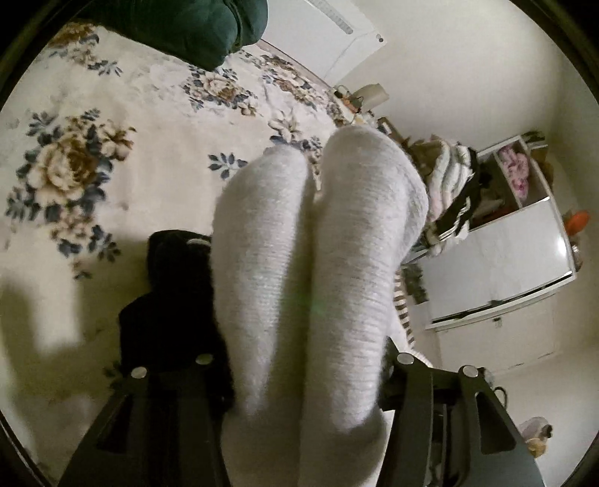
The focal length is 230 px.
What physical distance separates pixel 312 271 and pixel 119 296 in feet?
0.78

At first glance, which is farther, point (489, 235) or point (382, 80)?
point (489, 235)

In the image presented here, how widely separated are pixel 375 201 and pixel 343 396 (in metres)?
0.07

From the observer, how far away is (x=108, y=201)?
0.20 metres

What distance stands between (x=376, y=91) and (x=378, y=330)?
5.183 ft

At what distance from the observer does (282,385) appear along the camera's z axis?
0.07 m

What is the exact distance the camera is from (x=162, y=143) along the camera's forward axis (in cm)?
28.0

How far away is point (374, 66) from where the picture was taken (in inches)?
38.96

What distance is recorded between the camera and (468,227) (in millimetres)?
1423

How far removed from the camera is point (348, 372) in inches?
2.49

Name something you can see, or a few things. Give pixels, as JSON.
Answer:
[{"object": "floral bedspread", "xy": [112, 149]}, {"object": "white cabinet", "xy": [505, 262]}, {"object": "black garment", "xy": [168, 318]}, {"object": "dark green cushion", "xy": [187, 26]}]

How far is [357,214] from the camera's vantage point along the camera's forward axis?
7.3cm

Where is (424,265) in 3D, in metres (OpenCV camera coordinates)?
(1.320, 0.126, 2.216)

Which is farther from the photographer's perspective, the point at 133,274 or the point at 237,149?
the point at 237,149

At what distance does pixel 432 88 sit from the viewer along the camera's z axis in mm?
1113

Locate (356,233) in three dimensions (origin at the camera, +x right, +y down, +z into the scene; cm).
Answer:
(1.7, -0.6, 7.2)

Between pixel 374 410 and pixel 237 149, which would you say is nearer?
pixel 374 410

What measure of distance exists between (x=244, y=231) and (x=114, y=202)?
10.21 inches
